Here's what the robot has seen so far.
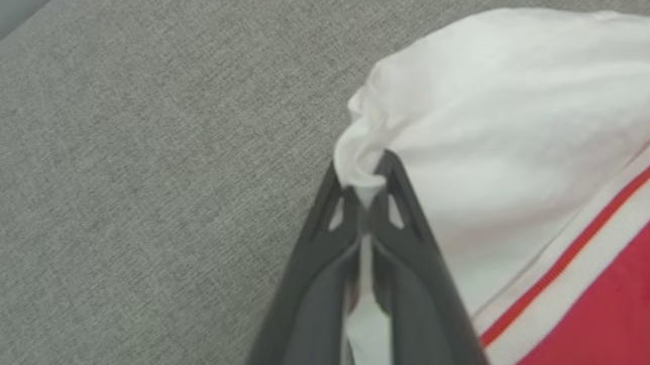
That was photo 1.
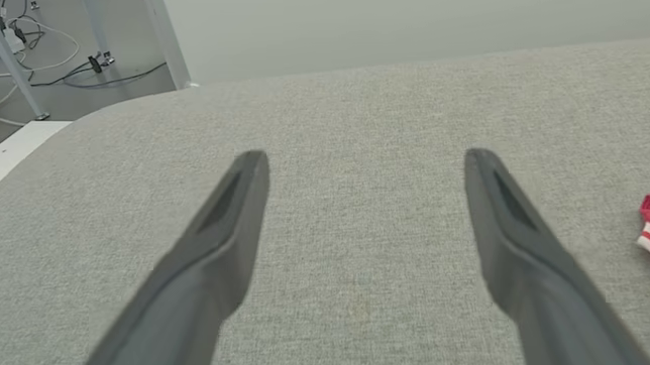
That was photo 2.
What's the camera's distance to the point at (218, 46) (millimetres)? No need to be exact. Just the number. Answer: 725
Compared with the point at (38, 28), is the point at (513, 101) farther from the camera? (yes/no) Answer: no
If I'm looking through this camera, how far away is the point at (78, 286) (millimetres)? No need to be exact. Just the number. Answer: 290
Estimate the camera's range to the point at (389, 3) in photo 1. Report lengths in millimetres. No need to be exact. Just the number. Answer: 182
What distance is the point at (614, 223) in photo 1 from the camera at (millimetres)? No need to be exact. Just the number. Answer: 151
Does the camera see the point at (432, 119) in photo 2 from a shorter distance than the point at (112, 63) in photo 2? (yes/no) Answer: yes
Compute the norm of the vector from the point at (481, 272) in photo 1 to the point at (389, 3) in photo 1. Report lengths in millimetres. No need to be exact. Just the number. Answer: 104
